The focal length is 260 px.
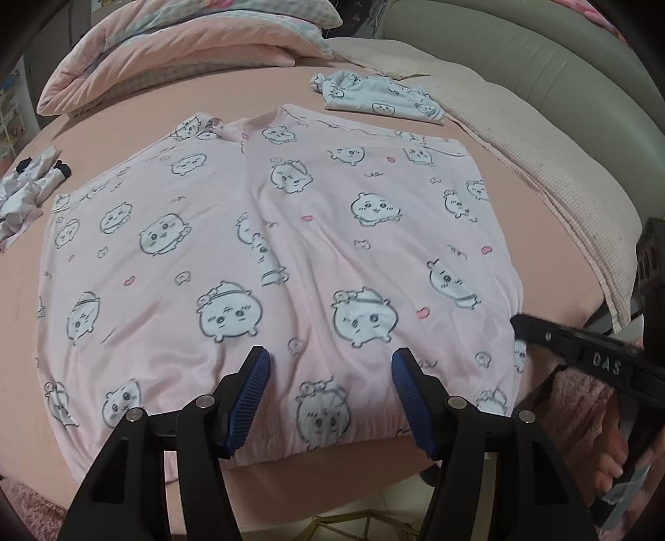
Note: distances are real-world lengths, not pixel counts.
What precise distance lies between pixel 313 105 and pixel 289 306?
13.84 inches

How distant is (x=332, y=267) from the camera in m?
0.168

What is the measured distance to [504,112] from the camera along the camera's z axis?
36.5 centimetres

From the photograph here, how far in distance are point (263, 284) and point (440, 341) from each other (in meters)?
0.115

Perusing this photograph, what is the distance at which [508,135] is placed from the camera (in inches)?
12.61

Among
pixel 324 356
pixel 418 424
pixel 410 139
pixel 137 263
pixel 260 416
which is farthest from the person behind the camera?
pixel 410 139

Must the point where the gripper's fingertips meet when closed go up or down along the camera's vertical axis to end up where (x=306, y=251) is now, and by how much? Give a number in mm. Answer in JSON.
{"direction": "up", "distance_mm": 57}

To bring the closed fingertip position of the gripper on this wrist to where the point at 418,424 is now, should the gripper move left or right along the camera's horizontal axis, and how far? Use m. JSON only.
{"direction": "right", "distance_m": 0.031}

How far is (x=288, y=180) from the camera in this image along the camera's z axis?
216mm

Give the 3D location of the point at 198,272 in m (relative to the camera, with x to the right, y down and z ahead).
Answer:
(-0.088, -0.008, 0.158)

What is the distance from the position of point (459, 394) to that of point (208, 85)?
67.3 centimetres

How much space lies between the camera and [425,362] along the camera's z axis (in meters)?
0.136

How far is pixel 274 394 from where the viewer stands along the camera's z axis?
122 millimetres

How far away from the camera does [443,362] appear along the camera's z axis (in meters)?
0.137

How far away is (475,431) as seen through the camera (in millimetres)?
57

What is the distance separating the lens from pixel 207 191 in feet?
0.670

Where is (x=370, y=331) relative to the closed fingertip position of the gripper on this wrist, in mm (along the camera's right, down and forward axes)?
(24, -8, 14)

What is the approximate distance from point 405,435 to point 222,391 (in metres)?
0.102

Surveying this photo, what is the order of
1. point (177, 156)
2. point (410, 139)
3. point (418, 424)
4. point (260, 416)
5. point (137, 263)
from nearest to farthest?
point (418, 424) < point (260, 416) < point (137, 263) < point (177, 156) < point (410, 139)

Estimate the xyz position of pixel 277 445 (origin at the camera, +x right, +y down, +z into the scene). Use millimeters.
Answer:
(-26, 81, 110)

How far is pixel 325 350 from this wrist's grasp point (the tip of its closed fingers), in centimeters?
0.6

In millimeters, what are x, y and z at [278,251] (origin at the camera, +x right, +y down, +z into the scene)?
(-35, -23, 171)

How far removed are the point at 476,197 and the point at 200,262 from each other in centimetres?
27.4

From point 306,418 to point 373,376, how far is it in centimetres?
4.2

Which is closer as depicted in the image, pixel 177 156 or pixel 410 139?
pixel 177 156

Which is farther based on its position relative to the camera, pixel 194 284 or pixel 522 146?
pixel 522 146

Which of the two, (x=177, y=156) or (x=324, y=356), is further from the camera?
(x=177, y=156)
